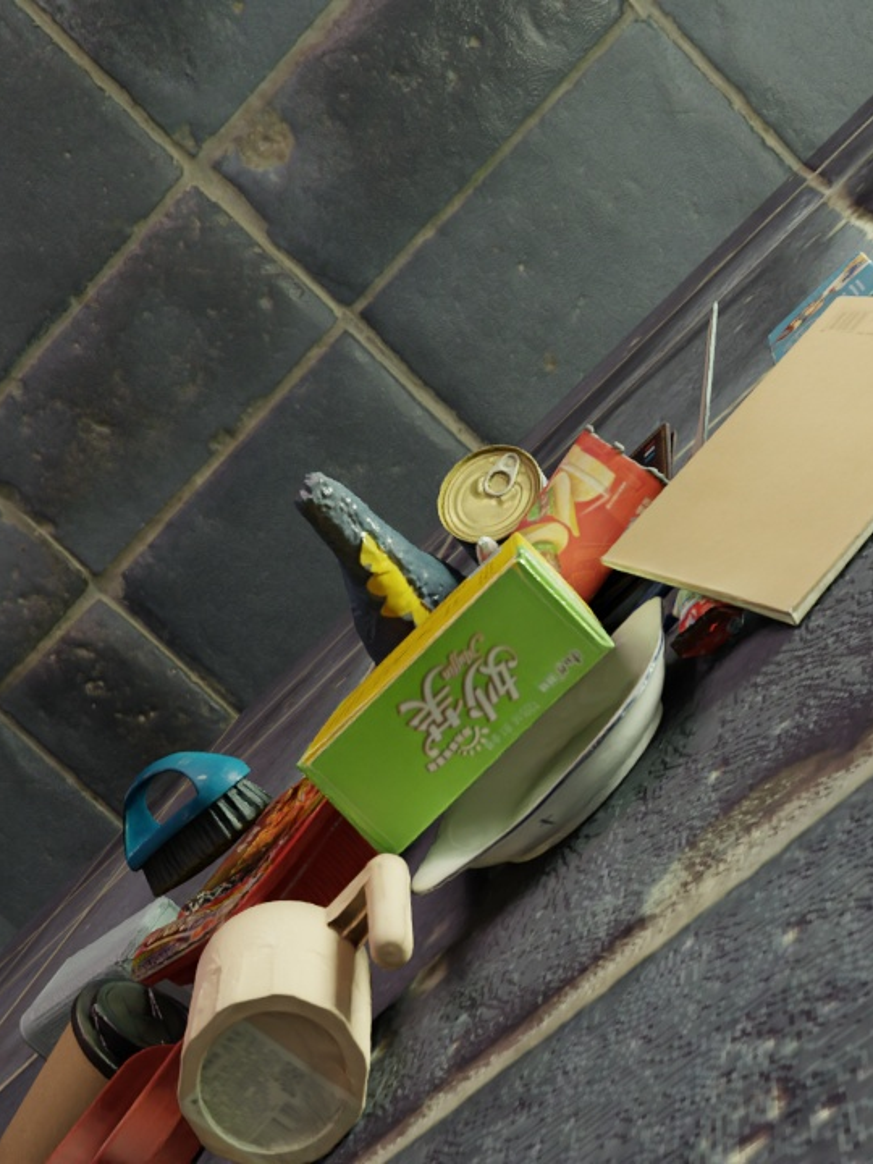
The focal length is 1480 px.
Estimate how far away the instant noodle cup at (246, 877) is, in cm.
94.9
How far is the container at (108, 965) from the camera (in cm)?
103.9
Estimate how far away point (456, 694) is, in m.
0.783
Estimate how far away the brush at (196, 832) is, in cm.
93.9
